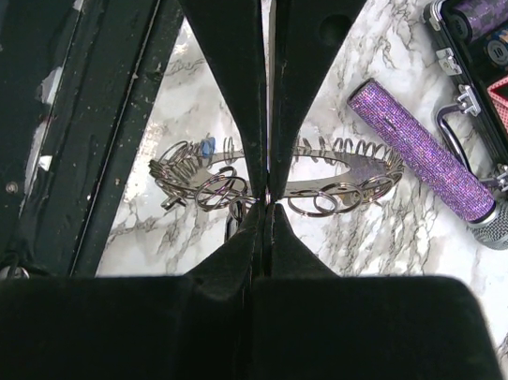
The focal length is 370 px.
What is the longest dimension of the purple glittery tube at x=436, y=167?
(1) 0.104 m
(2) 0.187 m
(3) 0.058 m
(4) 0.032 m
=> 2
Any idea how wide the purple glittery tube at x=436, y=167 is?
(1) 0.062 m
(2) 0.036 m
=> 2
